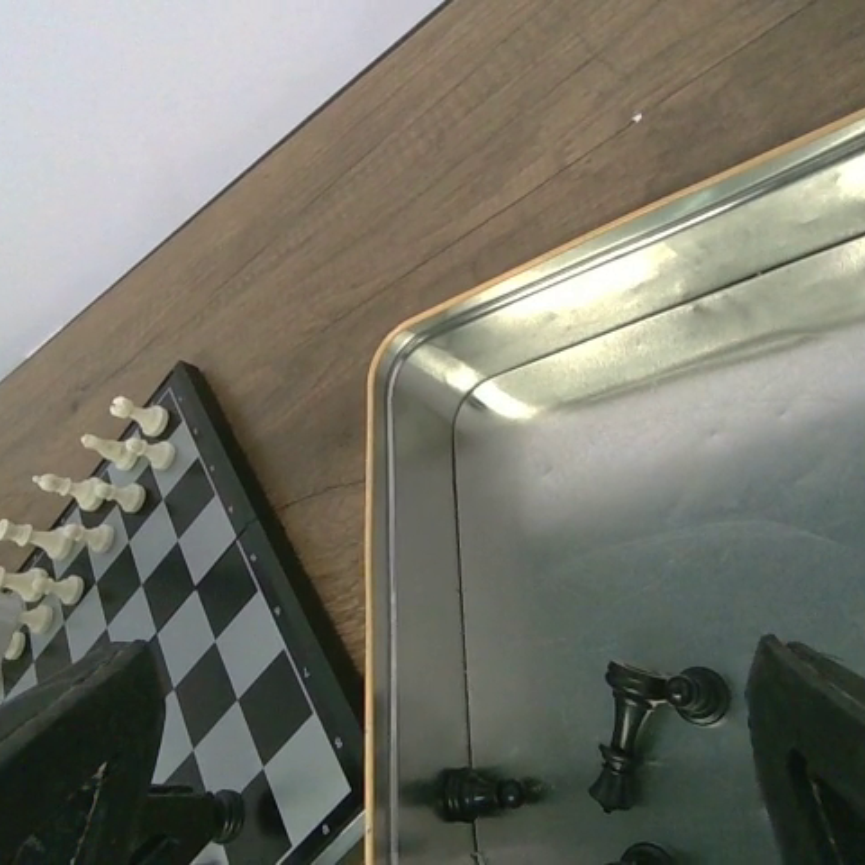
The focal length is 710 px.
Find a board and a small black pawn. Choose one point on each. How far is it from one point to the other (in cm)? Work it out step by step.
Board: pixel (199, 577), depth ≈ 33.1 cm
Small black pawn: pixel (471, 793), depth ≈ 21.4 cm
Difference in the image plane ≈ 13.1 cm
Depth difference = 33.1 - 21.4 = 11.7 cm
Straight-line distance = sqrt(difference in the image plane^2 + depth difference^2) = sqrt(13.1^2 + 11.7^2) = 17.6 cm
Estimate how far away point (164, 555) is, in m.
0.35
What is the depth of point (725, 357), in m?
0.23
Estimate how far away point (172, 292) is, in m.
0.48
